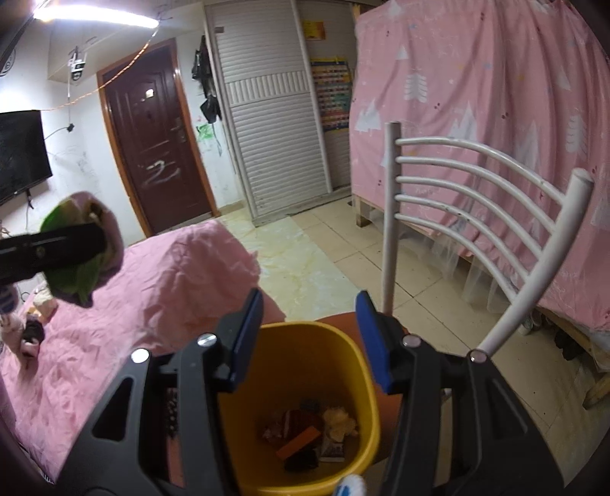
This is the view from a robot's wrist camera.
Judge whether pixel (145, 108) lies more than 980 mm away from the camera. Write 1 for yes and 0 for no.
1
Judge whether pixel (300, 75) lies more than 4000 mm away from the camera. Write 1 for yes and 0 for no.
0
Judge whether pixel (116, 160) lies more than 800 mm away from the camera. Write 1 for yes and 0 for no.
1
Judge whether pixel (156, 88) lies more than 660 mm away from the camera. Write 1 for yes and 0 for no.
1
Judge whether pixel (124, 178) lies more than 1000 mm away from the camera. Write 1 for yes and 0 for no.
1
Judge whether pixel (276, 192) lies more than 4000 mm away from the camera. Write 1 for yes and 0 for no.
0
